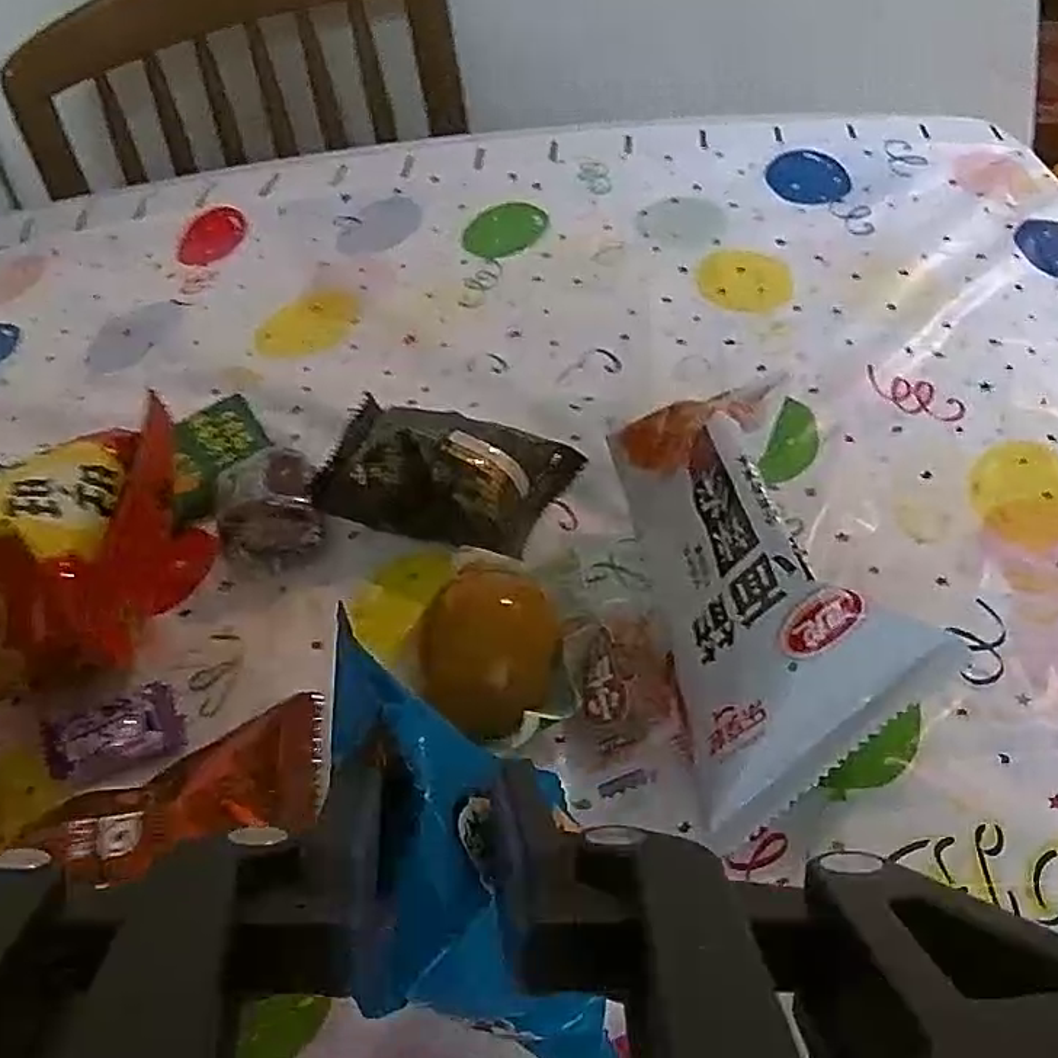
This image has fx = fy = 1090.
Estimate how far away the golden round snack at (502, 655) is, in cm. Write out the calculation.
True span ≈ 3.6 cm
Endpoints: (421, 646), (556, 662)
Apparent span = √((556 - 421)² + (662 - 646)²) = 136 px
Distance = focal length · true span / apparent span = 1090 · 3.6 / 136 = 28.9 cm
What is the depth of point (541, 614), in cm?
28.0
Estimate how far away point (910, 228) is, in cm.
41.5
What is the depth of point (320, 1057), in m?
0.223
